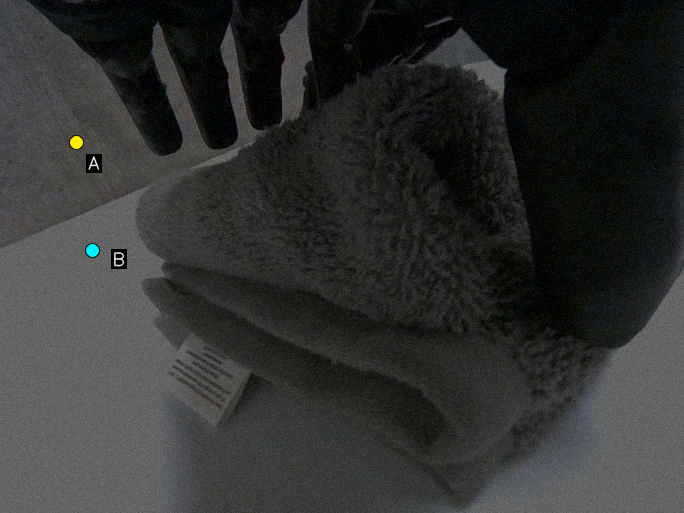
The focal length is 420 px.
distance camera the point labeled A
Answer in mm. 532
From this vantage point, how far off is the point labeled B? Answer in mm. 457
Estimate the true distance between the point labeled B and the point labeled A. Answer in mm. 172
